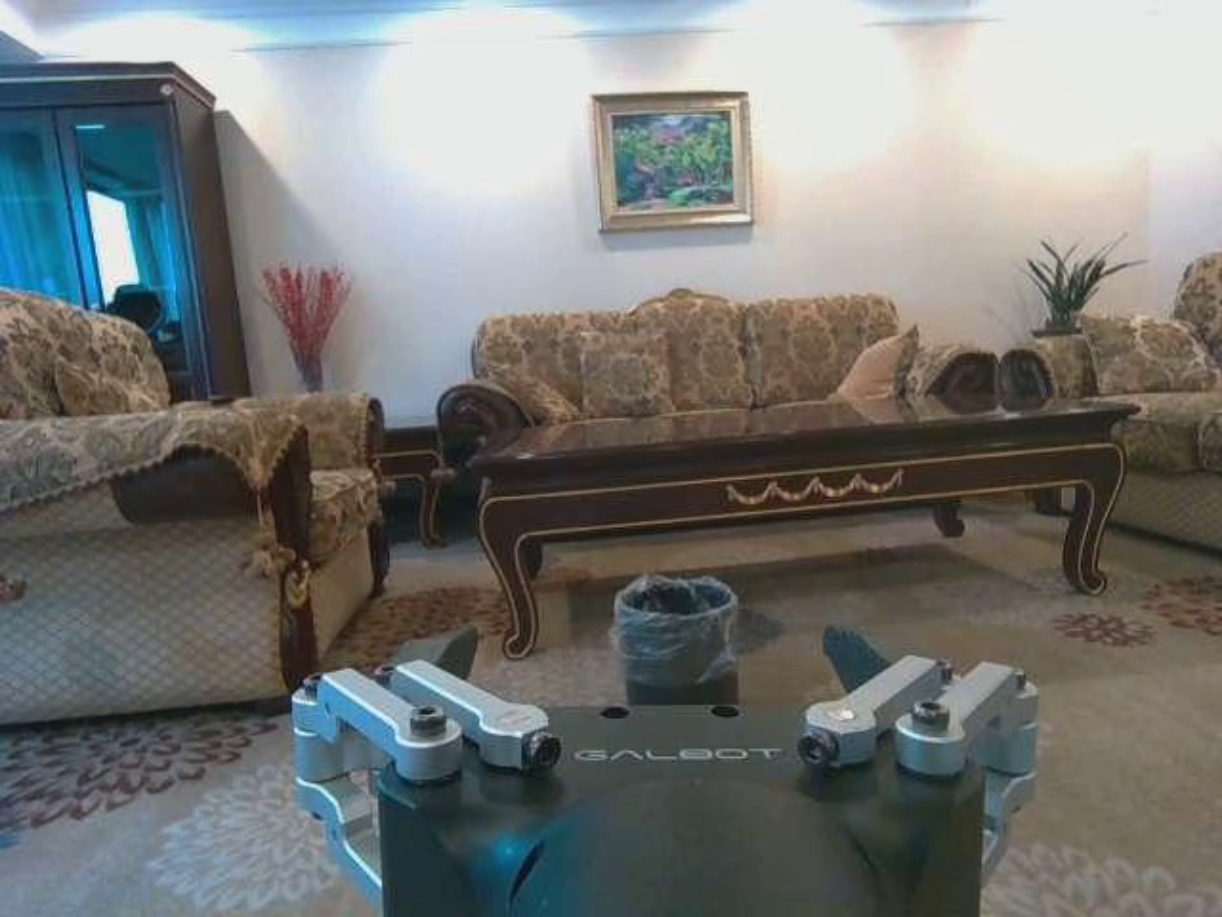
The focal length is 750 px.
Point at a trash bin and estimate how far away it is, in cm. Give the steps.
Location: (673, 635)
Edge pixels: (613, 639), (732, 639)
Size in the image = 732 - 613 = 119 px
Actual size ~ 21.7 cm
Depth = focal length * actual size / size in the image = 750 * 21.7 / 119 = 136.8 cm
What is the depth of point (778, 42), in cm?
378.8
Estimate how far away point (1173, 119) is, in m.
3.870
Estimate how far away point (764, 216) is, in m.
3.890
